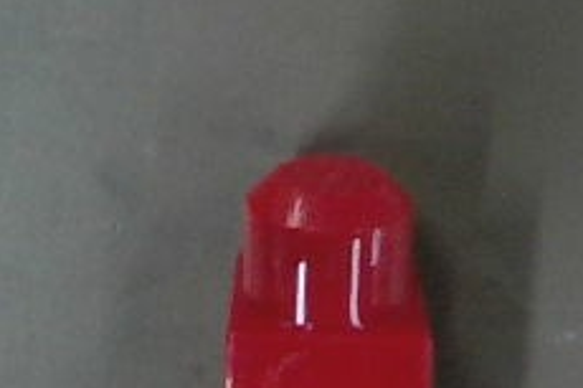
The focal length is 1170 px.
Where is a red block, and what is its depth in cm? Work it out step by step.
Position in the image: (325, 320)
Edges: (226, 356), (432, 356)
Apparent size = 432 - 226 = 206 px
True size ≈ 3.1 cm
Distance from the camera = focal length · true size / apparent size = 1170 · 3.1 / 206 = 17.6 cm
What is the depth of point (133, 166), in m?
0.20
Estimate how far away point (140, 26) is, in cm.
19.6
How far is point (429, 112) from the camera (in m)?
0.20
